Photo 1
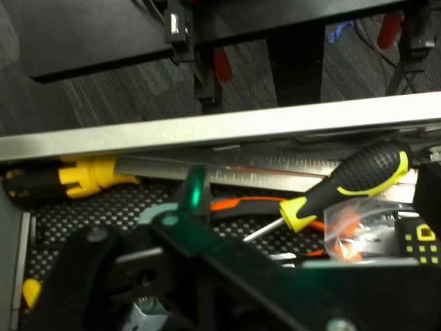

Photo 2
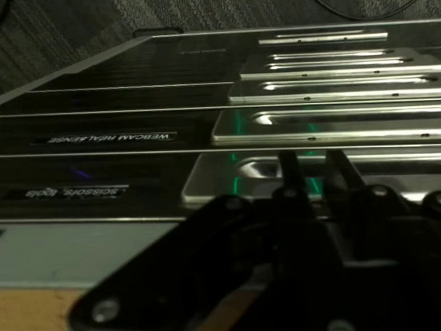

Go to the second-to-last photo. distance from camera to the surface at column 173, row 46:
16 inches
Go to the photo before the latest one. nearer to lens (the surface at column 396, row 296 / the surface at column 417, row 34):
the surface at column 396, row 296
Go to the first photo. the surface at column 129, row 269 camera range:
4 inches
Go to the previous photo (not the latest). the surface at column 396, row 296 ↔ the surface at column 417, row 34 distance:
17 inches
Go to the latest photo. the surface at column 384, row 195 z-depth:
5 inches
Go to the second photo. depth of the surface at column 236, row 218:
4 inches
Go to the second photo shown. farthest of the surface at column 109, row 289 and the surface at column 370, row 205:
the surface at column 370, row 205
